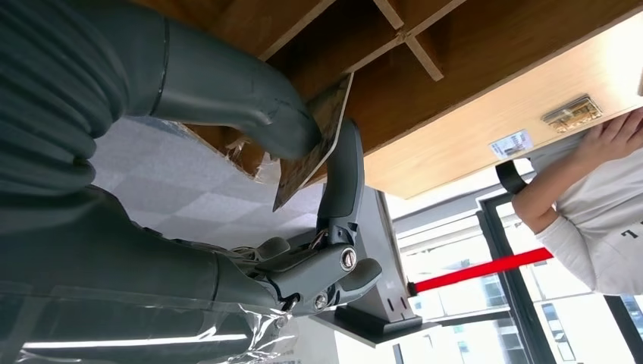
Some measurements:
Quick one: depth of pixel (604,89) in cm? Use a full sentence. Looking through the camera, pixel (604,89) is about 41.1 cm away.
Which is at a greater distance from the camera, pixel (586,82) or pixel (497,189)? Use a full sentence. Of pixel (586,82) and pixel (497,189), the camera is farther from pixel (497,189).
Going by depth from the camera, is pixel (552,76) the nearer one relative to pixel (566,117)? Yes
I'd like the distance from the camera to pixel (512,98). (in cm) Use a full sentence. Pixel (512,98) has a depth from the camera of 39.6 cm.
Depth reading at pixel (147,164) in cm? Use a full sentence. The z-distance from the camera to pixel (147,164) is 180.4 cm.
